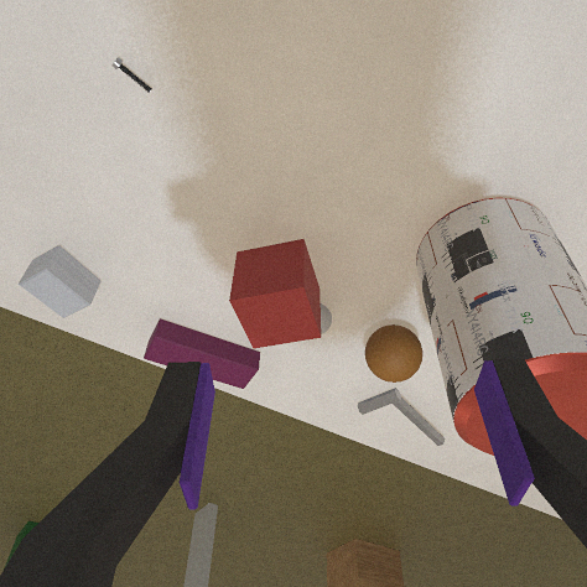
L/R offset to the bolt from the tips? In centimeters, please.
left 8.3cm
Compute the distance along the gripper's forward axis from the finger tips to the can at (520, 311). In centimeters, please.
6.7cm
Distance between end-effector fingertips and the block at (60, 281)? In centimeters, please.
21.0cm
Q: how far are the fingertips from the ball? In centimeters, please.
18.8cm
